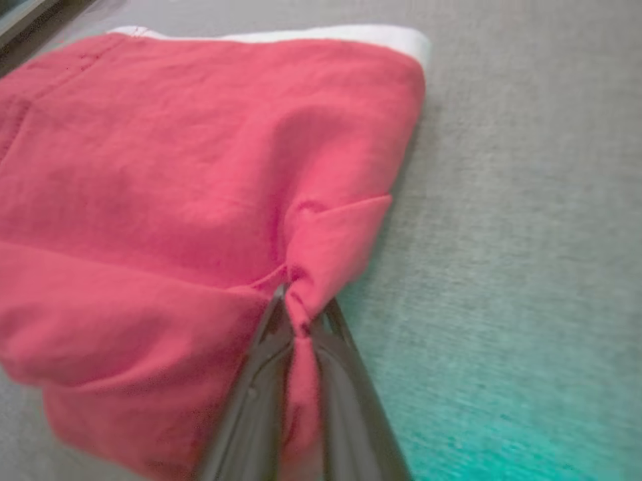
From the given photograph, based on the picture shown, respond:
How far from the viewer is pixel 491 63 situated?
0.497 ft

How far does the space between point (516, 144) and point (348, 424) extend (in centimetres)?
11.4

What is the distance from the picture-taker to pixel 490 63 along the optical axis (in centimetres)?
15.1

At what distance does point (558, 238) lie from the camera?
10.1cm

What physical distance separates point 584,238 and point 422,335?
2.15 inches

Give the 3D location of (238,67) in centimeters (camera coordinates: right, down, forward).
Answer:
(-3.1, -6.5, 12.8)

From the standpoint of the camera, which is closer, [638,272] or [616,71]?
[638,272]

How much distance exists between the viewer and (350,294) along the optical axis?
4.25 inches

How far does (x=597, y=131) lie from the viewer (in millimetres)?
118

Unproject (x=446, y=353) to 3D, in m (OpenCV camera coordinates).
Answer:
(0.035, 0.032, 0.092)

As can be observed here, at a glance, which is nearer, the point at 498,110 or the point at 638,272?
the point at 638,272

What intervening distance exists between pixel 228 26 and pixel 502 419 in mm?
300

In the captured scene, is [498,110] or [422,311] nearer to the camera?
[422,311]

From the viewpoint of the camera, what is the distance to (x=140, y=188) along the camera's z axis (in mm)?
107

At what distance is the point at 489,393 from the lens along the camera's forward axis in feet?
0.278

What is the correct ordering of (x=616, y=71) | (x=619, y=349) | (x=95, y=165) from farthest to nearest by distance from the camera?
(x=616, y=71), (x=95, y=165), (x=619, y=349)

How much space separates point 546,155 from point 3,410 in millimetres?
239

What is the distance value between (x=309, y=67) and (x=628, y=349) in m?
0.126

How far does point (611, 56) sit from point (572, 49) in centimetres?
1.5

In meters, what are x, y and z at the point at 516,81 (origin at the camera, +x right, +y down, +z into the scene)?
(0.079, -0.064, 0.141)

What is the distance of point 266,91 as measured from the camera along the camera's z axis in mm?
120

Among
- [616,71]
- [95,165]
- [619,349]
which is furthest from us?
[616,71]

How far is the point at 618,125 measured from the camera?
11.8cm
